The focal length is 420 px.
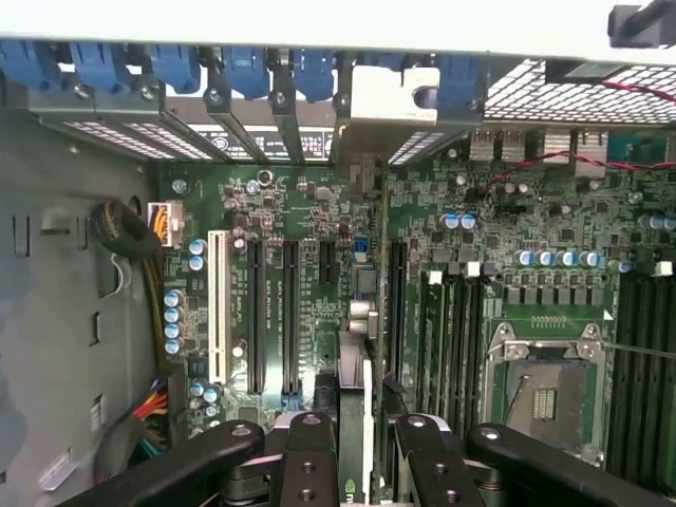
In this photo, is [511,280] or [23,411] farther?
[511,280]

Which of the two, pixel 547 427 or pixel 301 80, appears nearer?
pixel 301 80

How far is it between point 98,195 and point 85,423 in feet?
0.32

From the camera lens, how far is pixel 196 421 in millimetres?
246

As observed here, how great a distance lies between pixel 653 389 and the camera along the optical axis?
0.26 m

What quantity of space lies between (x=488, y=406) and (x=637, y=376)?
0.10 meters

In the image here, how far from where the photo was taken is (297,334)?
245 mm

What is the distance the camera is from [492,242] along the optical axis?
9.74 inches

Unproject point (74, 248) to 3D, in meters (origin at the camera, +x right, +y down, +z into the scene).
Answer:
(-0.106, -0.004, 0.167)

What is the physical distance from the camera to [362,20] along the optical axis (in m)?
0.09

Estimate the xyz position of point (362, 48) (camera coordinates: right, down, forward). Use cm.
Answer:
(0.6, -4.6, 9.1)

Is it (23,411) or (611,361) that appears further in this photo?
(611,361)

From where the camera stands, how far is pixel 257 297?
0.24 m

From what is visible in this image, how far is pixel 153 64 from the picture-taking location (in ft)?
0.38

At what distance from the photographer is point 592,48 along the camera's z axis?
9.3 cm

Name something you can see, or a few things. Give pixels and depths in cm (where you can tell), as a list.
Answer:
- motherboard (275, 212): 24.1 cm
- open processor socket (545, 391): 25.5 cm
- gpu (363, 318)

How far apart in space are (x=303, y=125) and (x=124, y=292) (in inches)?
5.07

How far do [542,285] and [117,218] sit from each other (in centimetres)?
23.3
